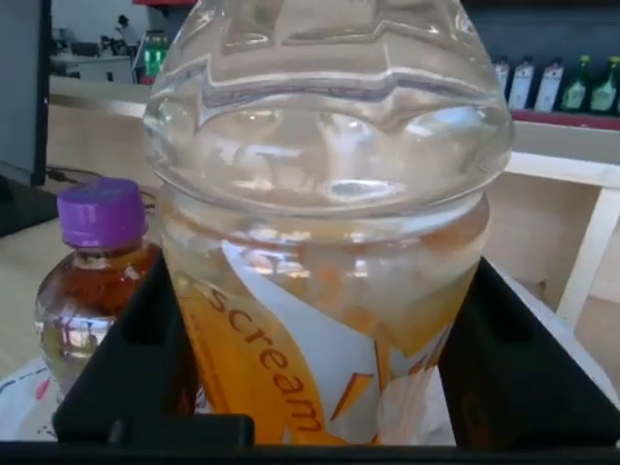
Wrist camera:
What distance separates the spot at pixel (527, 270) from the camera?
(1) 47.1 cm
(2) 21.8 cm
1
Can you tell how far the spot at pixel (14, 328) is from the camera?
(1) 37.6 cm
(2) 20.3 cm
1
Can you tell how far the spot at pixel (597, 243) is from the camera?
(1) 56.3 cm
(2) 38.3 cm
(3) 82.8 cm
2
